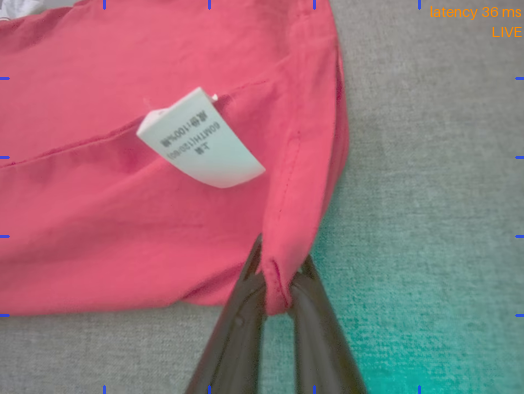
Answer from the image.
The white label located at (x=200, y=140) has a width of 0.024 meters.
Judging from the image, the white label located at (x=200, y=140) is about 0.035 meters long.
